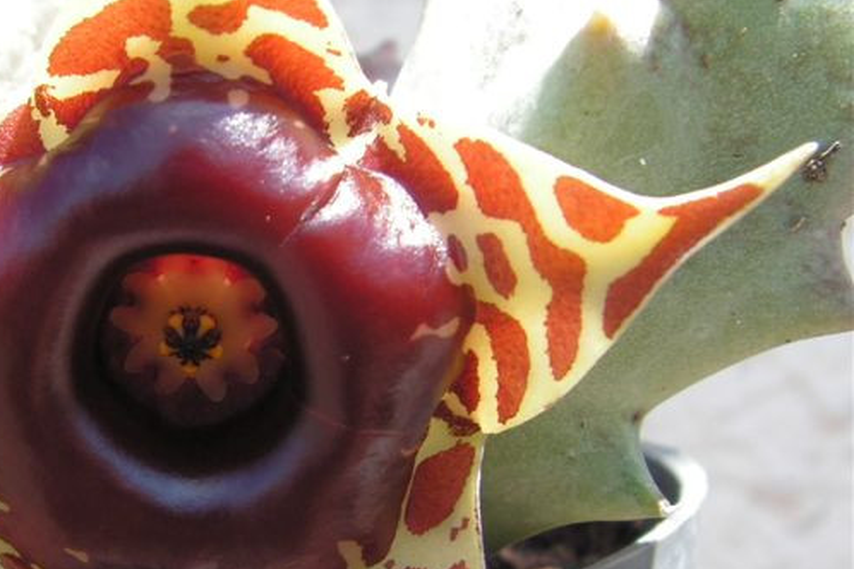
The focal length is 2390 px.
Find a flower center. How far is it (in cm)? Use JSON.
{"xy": [191, 338], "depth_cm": 13.0}
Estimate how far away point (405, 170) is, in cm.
12.0
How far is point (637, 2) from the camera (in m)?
0.134
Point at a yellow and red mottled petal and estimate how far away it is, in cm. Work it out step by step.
Pixel: (549, 254)
Edge pixels: (364, 161), (786, 179)
Span in the image = √((786 - 364)² + (179 - 161)²) = 422 px
True span ≈ 2.1 cm
Depth = focal length × true span / span in the image = 2390 × 2.1 / 422 = 11.9 cm
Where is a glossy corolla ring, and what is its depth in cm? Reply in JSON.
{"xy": [222, 431], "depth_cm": 13.0}
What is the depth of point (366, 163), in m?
0.120
